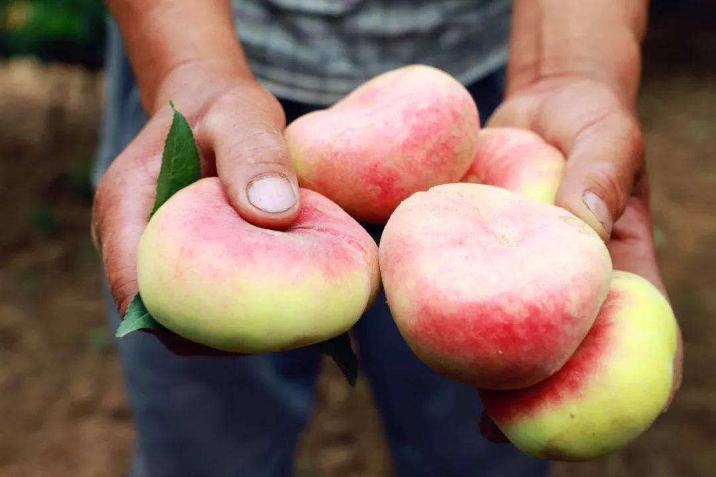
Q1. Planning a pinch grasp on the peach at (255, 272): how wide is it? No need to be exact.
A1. Roughly 3 inches.

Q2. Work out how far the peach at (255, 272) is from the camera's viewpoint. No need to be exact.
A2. Roughly 13 inches from the viewpoint.

